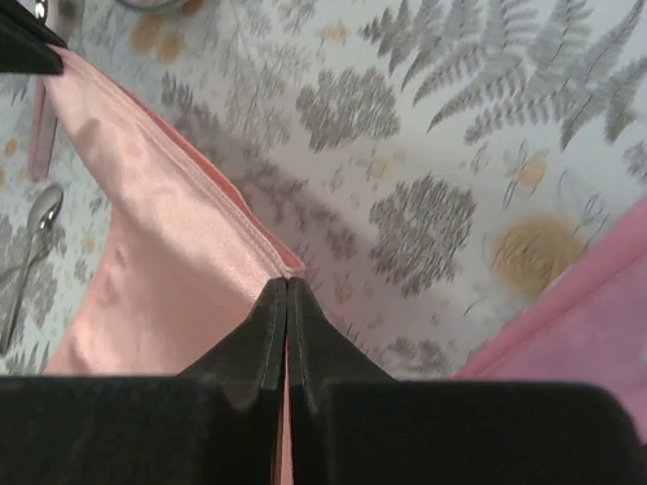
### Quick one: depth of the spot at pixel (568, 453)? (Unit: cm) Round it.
3 centimeters

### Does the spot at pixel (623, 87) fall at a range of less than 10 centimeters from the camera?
nope

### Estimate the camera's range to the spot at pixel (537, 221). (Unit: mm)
243 millimeters

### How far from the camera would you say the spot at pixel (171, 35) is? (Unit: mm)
398 millimeters

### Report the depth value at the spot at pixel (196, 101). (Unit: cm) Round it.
37 centimeters

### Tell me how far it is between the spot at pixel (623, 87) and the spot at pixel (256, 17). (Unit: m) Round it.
0.24 meters

